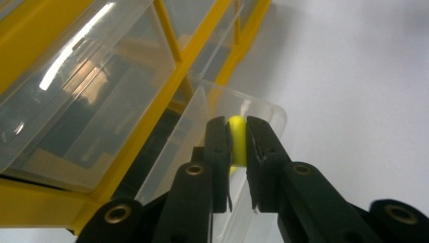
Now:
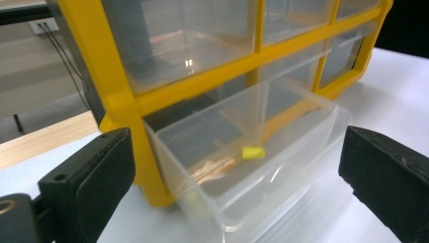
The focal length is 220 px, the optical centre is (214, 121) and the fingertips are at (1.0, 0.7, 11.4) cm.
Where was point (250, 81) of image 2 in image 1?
[186, 92]
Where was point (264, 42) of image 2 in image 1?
[181, 46]
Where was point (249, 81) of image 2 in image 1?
[186, 93]
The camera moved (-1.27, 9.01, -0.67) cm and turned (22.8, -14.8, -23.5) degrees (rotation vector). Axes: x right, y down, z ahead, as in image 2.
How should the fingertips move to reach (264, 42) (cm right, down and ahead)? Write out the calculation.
Match in image 1: (181, 46)
Lens distortion: small
Without the rotation = (181, 46) rotated by (-22.8, 14.8, 23.5) degrees = (251, 139)
Shift in y = 139 - 42 = 97 px
Pixels from centre = 139 - 121 = 18 px
Depth = (focal length * move down - pixels from centre * move ahead) / shift = (220 * 9.01 - 18 * (-0.67)) / 97 = (1982.2 - (-12.06)) / 97 = 1994.26 / 97 = 20.6 cm
Right of the camera = (x - centre x) * depth / focal length = (264 - 214) * 20.6 / 220 = 4.7 cm
Down from the camera = (y - centre y) * depth / focal length = (42 - 121) * 20.6 / 220 = -7.4 cm
Offset = (right, down, depth) - fingertips = (4.7, -7.4, 20.6) - (1.0, 0.7, 11.4) = (3.7, -8.1, 9.2) cm
Would the fingertips close on that exact spot? no
